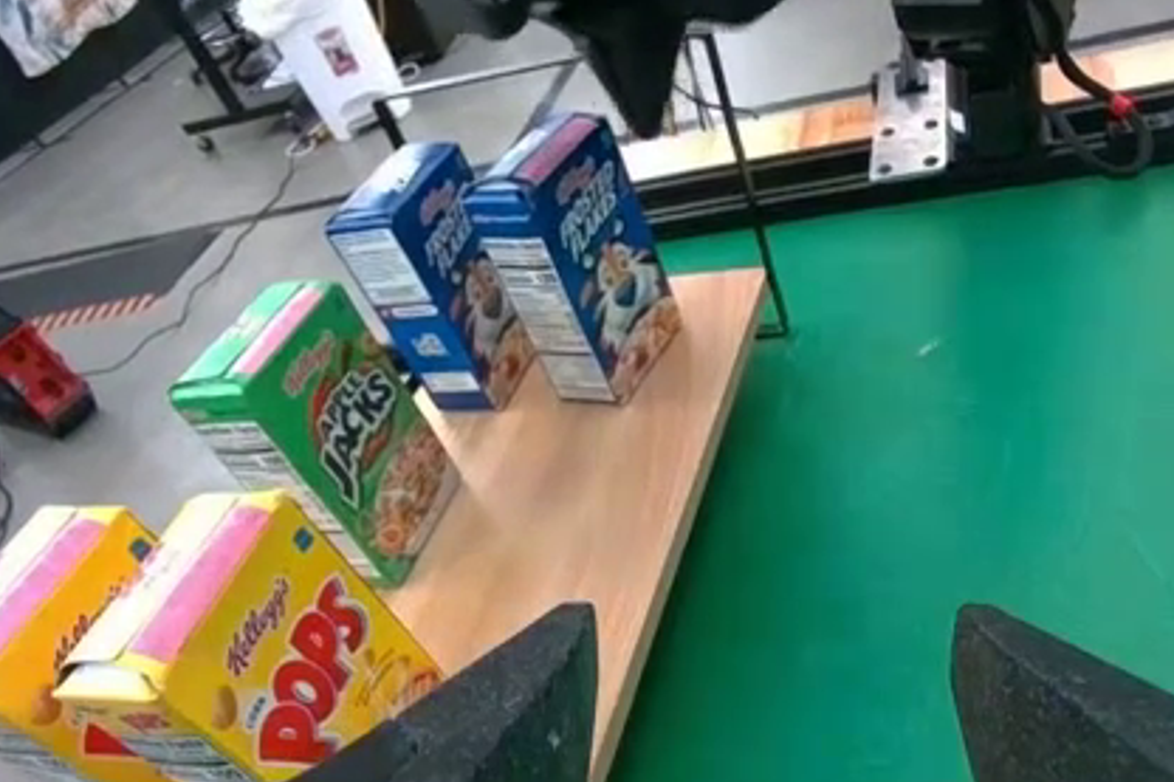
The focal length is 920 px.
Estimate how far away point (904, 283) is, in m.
0.546
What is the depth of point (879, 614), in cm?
39.0
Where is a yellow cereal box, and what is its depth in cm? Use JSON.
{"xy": [249, 659], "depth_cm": 26.4}
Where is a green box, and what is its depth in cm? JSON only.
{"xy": [294, 402], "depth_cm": 36.3}
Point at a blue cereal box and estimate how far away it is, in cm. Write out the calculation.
Pixel: (557, 215)
Endpoints: (525, 139), (637, 383)
Size in pixels = sqrt((637 - 525)**2 + (383 - 139)**2) = 268 px
True size ~ 12.9 cm
Depth = focal length * true size / size in pixels = 920 * 12.9 / 268 = 44.3 cm
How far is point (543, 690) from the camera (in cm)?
8.2
